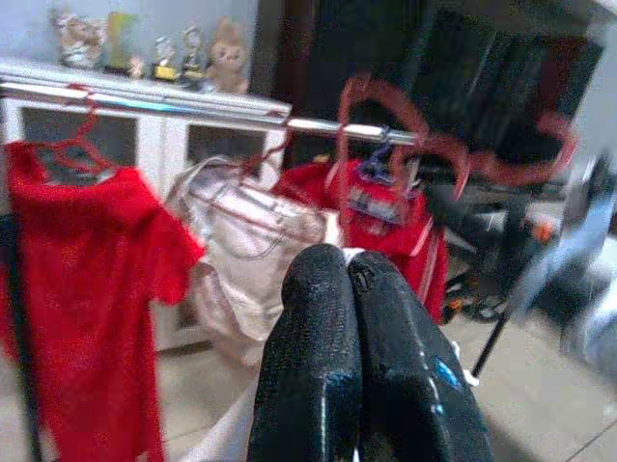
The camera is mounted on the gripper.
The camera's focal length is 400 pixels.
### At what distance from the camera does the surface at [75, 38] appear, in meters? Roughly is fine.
1.02 meters

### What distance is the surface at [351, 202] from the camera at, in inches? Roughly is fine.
31 inches

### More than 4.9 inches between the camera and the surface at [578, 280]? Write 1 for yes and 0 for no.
1

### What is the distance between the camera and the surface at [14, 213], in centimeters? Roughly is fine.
48 centimeters

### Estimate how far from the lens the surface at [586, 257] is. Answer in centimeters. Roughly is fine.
23 centimeters

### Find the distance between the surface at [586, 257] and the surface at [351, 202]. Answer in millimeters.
565 millimeters

